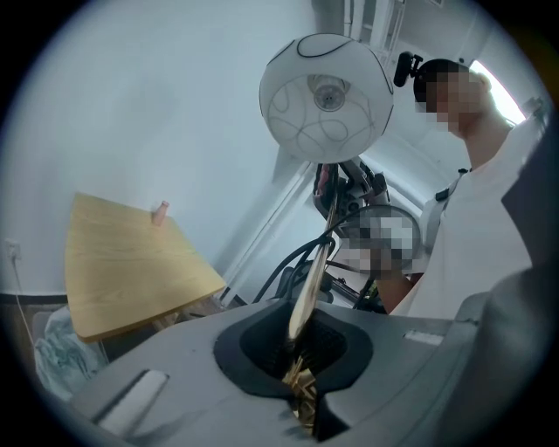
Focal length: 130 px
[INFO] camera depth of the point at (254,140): 101.5 cm
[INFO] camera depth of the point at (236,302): 146.8 cm
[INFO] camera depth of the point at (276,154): 143.0 cm
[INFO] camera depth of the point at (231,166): 98.3 cm
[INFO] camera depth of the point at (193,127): 55.1 cm
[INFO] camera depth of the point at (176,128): 48.2 cm
